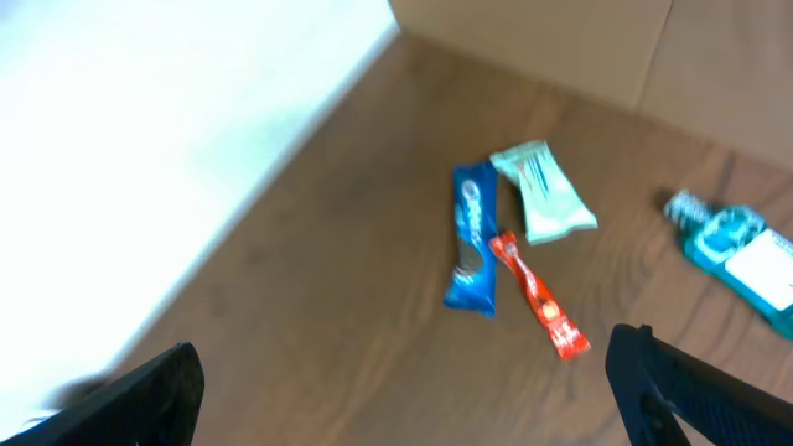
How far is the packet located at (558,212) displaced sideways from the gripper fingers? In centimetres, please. 19.9 centimetres to the right
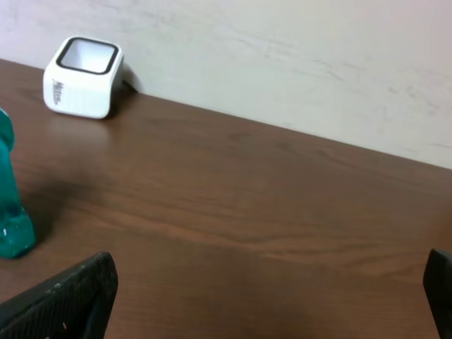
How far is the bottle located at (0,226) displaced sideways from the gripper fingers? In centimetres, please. 19.7 centimetres to the left
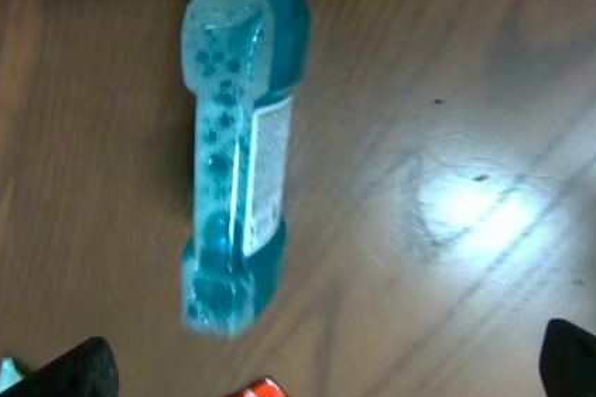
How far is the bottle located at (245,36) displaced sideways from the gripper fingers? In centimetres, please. 2.3 centimetres to the left
